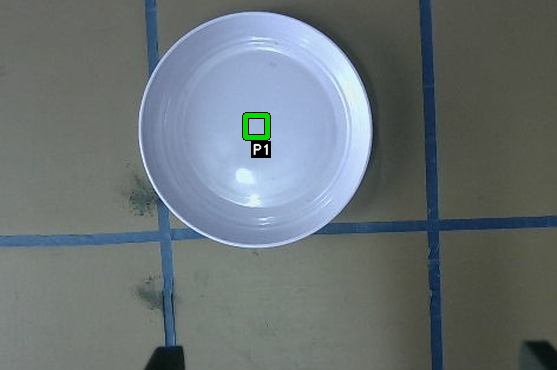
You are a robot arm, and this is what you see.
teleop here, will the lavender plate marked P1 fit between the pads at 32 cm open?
yep
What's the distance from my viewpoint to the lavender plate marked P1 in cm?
48.1
